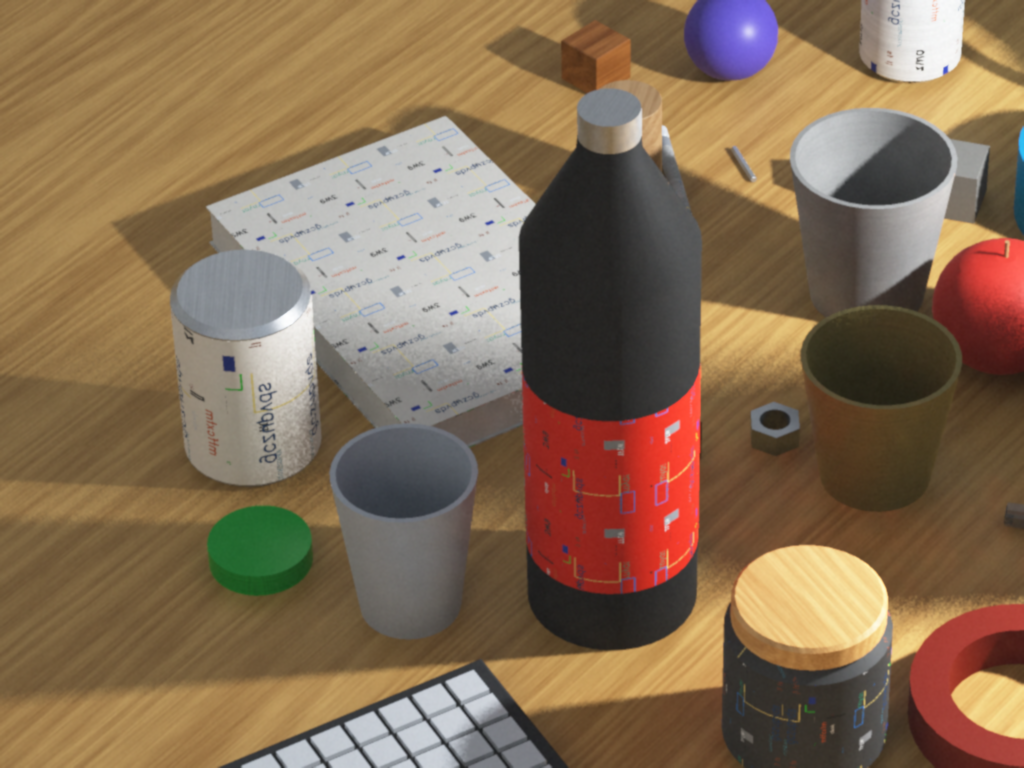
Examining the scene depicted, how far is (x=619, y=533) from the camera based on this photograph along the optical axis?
1.923 metres

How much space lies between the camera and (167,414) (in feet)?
6.964

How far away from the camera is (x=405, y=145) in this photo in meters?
2.259

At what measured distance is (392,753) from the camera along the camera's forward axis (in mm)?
1900

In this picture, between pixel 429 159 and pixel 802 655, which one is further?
pixel 429 159

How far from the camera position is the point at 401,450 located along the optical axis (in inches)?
77.91

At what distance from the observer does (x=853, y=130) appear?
2.165m

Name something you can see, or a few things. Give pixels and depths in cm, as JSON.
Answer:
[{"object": "can", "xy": [246, 367], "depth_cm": 201.7}]

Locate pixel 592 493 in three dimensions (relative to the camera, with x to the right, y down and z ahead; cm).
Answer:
(4.0, 5.4, 190.7)

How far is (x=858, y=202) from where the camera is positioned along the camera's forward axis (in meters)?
2.190

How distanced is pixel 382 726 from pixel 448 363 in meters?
0.267

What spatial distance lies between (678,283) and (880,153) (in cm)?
36.9

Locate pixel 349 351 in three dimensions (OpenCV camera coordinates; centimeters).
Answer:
(-8.9, -1.8, 211.8)

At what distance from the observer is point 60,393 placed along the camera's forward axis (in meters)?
2.138

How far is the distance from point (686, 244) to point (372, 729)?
29.1 cm

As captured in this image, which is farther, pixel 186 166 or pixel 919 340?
pixel 186 166

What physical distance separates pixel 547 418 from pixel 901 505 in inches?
9.91

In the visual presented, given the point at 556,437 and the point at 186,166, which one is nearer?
the point at 556,437
